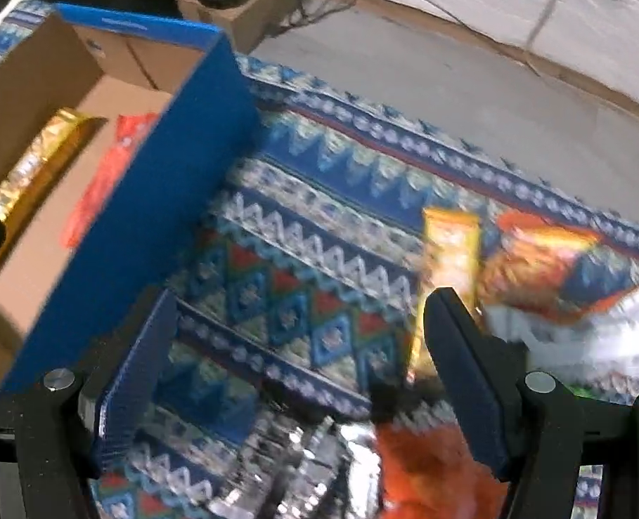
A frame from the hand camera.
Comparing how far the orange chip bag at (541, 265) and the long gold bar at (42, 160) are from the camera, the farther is the long gold bar.
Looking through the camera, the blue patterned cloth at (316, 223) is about 32cm away.
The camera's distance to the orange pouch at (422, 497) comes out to 20cm.
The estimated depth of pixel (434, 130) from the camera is 33cm.
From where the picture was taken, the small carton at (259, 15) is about 78cm away.
